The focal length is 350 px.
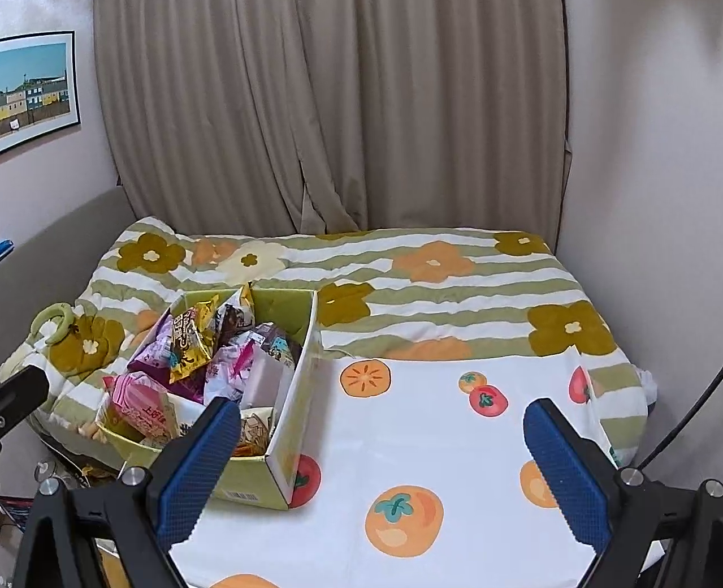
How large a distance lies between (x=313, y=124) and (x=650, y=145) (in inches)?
48.72

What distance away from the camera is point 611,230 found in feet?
3.203

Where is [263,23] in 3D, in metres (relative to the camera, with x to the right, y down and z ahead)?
(-0.423, -1.122, 1.076)

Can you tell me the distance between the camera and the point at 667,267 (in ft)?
2.248

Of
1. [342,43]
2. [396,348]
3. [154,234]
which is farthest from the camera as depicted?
[154,234]

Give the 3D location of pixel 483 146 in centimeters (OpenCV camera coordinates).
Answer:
(51.8, -64.3, 134.3)

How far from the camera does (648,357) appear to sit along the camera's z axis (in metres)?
0.762

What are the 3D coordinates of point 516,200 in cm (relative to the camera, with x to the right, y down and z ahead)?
(71.0, -43.9, 145.3)

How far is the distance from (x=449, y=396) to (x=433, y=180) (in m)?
1.166

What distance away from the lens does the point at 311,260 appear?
1.314 metres

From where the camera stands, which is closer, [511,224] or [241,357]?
[241,357]

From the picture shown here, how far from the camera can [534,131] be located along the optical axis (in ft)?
4.118

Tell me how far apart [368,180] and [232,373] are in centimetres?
125.2

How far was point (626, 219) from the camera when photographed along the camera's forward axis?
878 millimetres

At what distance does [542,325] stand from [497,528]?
0.678 metres

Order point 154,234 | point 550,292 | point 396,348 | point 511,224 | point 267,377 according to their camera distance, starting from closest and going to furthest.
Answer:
point 267,377
point 396,348
point 550,292
point 154,234
point 511,224

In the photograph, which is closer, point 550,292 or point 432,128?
point 550,292

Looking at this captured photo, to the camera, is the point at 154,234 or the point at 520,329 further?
the point at 154,234

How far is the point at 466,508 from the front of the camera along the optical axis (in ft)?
1.105

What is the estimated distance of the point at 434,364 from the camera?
553 millimetres

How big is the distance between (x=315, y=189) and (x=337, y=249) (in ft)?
1.066

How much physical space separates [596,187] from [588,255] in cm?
27.2

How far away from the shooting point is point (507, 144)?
1.343m
